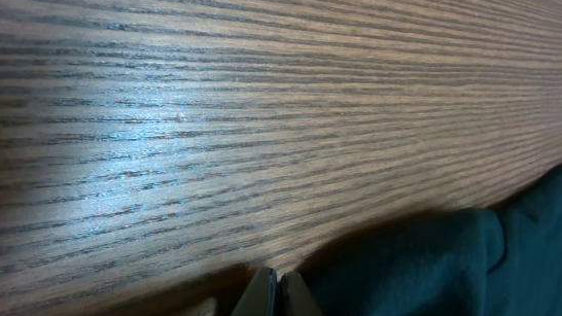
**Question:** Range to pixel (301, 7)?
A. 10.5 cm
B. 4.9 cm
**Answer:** A

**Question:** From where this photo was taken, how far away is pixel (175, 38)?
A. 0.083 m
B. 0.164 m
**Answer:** A

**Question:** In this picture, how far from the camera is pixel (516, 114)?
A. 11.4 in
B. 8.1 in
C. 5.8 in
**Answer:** B

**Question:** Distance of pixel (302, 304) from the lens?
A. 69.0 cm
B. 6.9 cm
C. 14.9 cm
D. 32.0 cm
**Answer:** B

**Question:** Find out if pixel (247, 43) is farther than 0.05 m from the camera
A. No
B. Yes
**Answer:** B

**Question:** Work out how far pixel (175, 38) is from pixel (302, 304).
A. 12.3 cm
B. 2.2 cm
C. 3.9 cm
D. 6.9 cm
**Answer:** D

